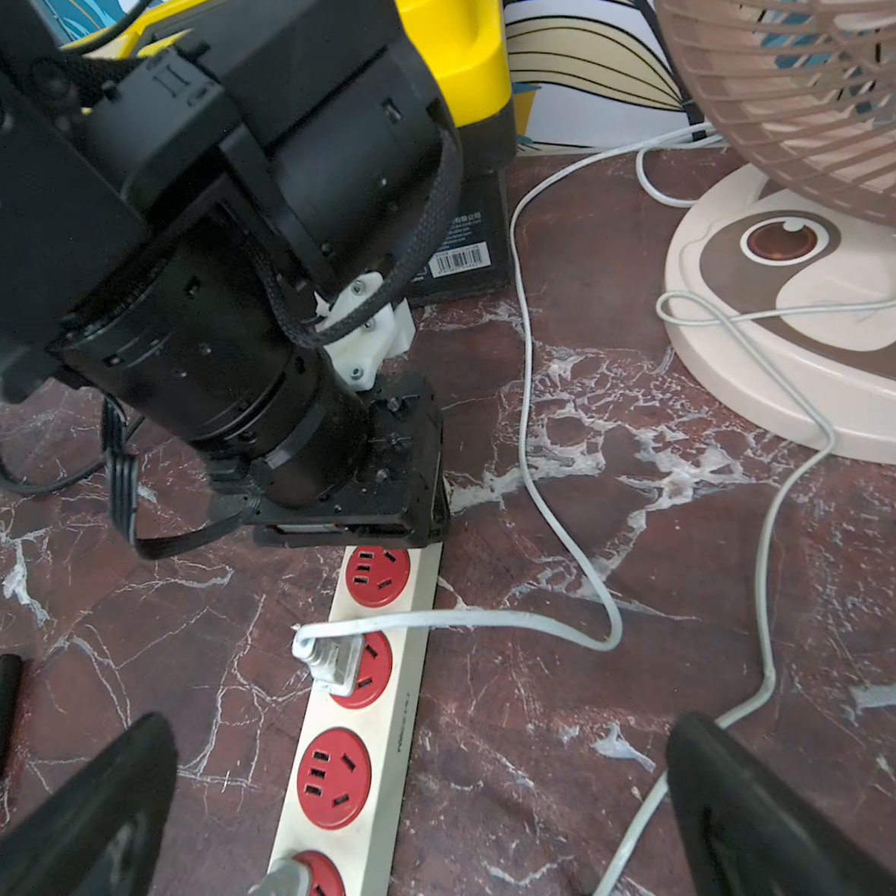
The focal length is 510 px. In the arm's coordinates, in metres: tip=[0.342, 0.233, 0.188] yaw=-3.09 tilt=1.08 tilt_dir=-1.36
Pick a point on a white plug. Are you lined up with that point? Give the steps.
White plug: at (336, 657)
Going straight down, the gripper lands at: (528, 785)
Error right in the image ~ -0.081 m
Error up in the image ~ 0.046 m
Image right, in the arm's axes = (cos(yaw), sin(yaw)) = (cos(-3.09), sin(-3.09)) = (-0.999, -0.052)
Image up, in the arm's axes = (-sin(yaw), cos(yaw)) = (0.052, -0.999)
Move = error right * image right + error up * image up = -0.081 * (-0.999, -0.052) + 0.046 * (0.052, -0.999) = (0.083, -0.042) m
New position = tip + move = (0.342, 0.233) + (0.083, -0.042) = (0.425, 0.191) m
Length of the move = sqrt(0.083**2 + (-0.042)**2) = 0.093 m
Lined up (within 0.02 m)? 0.093 >= 0.02, so no
